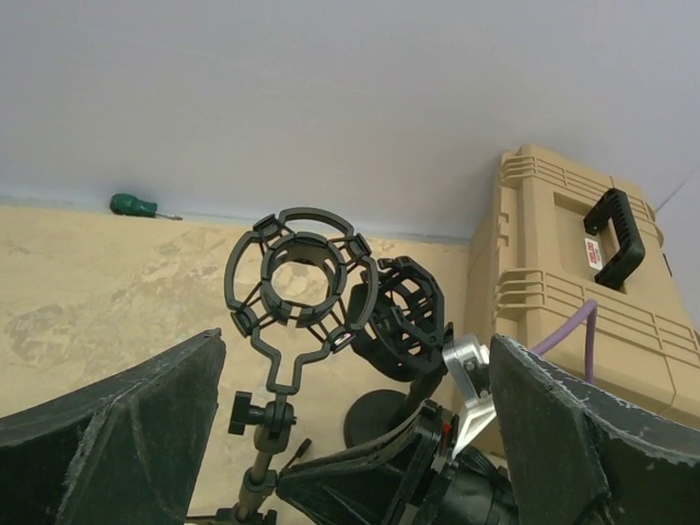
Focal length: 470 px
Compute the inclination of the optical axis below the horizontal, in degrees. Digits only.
43
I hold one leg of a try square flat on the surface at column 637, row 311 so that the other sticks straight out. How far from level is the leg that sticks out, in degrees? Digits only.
89
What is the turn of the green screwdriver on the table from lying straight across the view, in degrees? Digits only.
3
